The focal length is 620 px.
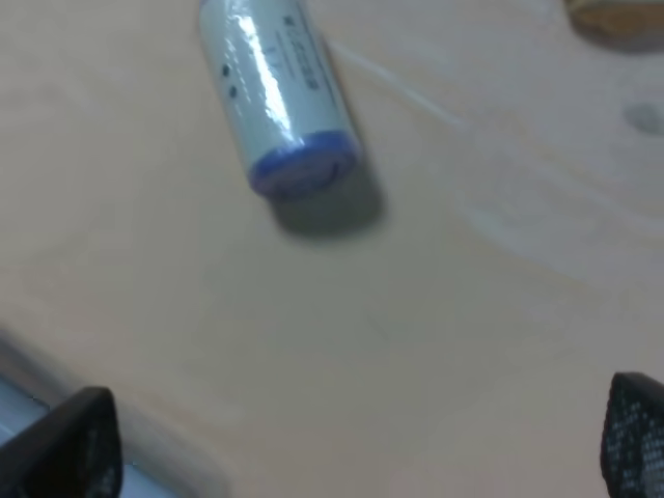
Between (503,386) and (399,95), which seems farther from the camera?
(399,95)

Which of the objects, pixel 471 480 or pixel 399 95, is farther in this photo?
pixel 399 95

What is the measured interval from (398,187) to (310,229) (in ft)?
0.189

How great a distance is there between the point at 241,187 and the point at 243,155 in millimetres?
43

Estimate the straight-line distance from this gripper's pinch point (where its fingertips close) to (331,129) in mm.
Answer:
217

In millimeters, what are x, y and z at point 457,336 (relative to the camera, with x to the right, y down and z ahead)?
(71, 46, 347)

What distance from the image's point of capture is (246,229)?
36.4 cm

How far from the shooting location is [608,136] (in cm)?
37.1

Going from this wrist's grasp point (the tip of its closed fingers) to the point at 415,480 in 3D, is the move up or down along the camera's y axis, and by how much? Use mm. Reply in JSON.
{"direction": "down", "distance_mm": 89}

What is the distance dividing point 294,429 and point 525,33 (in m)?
0.272

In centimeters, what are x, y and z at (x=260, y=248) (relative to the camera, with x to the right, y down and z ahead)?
(-4.0, -0.3, 36.1)

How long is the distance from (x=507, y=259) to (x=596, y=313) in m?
0.055

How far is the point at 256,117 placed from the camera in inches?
12.59

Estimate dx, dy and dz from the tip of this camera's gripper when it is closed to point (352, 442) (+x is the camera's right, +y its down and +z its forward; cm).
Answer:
(0.8, 7.0, 21.5)

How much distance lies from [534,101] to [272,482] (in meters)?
0.265

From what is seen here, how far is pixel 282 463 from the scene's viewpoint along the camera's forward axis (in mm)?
334

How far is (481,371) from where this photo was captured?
34.2cm

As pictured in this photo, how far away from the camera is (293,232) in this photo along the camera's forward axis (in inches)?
14.28

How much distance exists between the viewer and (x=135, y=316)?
354 millimetres

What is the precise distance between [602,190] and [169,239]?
0.252 meters

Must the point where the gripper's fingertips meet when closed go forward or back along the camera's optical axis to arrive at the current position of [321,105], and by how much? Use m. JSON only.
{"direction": "forward", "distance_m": 0.198}

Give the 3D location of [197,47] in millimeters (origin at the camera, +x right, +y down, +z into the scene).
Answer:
(-82, -128, 392)

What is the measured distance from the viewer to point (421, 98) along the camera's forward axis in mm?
379

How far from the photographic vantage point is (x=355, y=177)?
1.210ft
